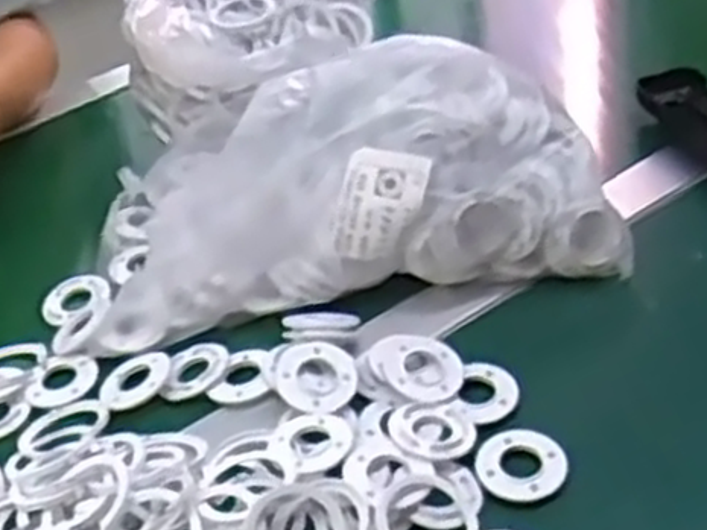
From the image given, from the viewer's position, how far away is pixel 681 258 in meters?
0.67

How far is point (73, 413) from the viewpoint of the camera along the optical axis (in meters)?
0.62

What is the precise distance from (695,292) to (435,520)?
227mm

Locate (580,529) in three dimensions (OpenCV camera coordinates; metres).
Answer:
(0.107, 0.125, 0.518)

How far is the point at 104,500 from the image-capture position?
542 millimetres

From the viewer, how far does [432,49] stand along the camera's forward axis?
0.69 meters

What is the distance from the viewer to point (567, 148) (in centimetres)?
67.6

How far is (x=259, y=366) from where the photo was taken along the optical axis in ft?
2.05

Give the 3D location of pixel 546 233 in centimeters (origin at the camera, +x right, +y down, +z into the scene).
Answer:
(11.6, -1.9, 65.1)

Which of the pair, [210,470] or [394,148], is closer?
[210,470]

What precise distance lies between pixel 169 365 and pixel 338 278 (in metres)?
0.11

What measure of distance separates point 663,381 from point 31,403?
1.176 ft

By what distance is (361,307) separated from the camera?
2.193 ft

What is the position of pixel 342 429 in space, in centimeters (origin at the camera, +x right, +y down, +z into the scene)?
(-0.6, 8.6, 57.1)

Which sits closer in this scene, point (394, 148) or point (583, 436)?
point (583, 436)

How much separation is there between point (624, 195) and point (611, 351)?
0.19 metres

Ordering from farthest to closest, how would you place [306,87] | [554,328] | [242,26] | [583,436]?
[242,26] > [306,87] > [554,328] > [583,436]

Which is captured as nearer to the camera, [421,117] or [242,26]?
[421,117]

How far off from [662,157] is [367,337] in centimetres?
27.8

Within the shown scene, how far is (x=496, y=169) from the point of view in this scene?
65.9 centimetres

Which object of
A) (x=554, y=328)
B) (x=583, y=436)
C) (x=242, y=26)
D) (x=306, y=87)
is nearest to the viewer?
(x=583, y=436)

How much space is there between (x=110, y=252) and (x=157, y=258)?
10.2cm

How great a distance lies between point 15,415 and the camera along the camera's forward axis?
630 mm
